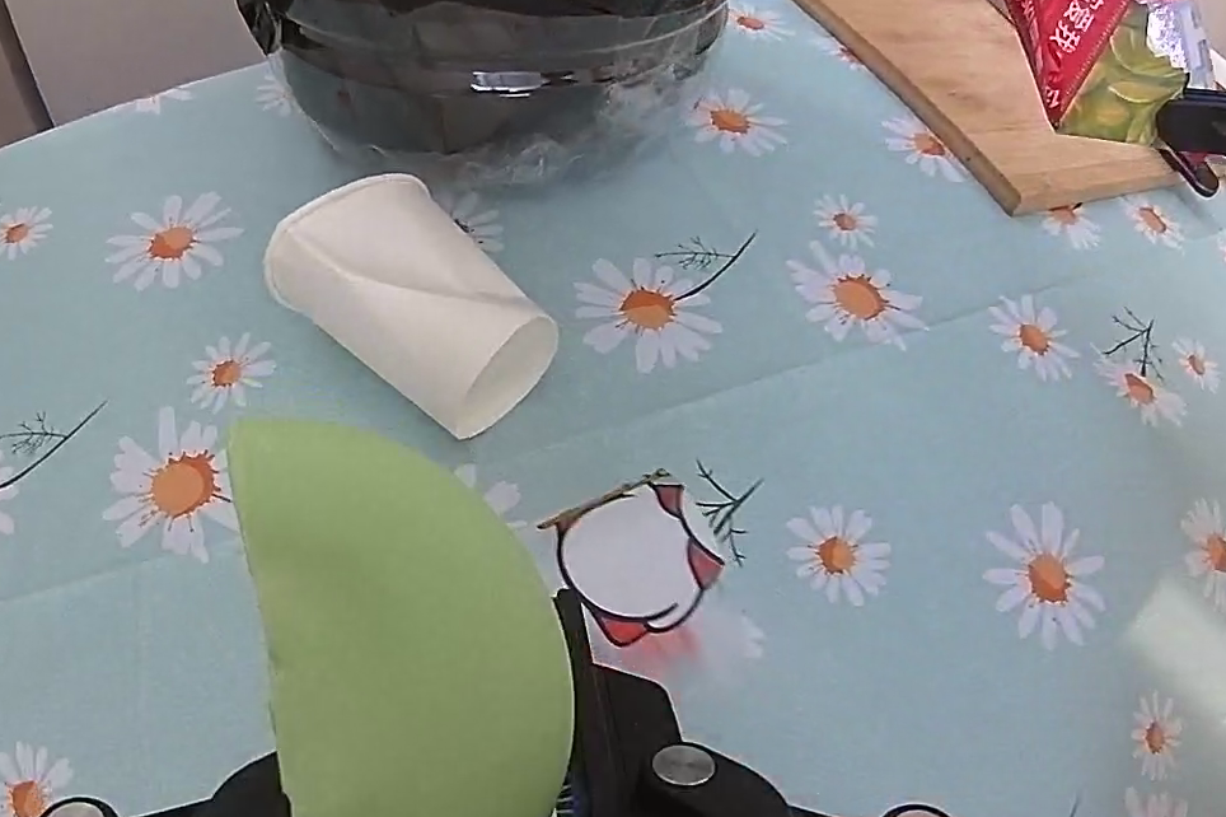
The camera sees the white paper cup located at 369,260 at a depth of 0.26m.
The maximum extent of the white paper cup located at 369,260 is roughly 0.10m.
